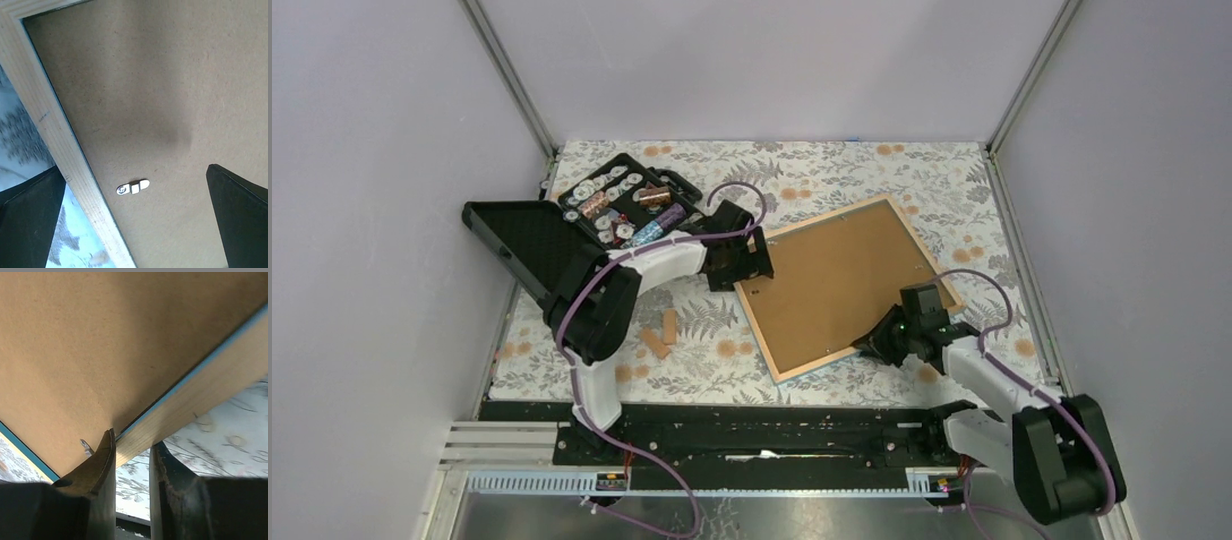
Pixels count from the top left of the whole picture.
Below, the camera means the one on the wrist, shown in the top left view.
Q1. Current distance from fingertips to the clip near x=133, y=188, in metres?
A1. 0.026

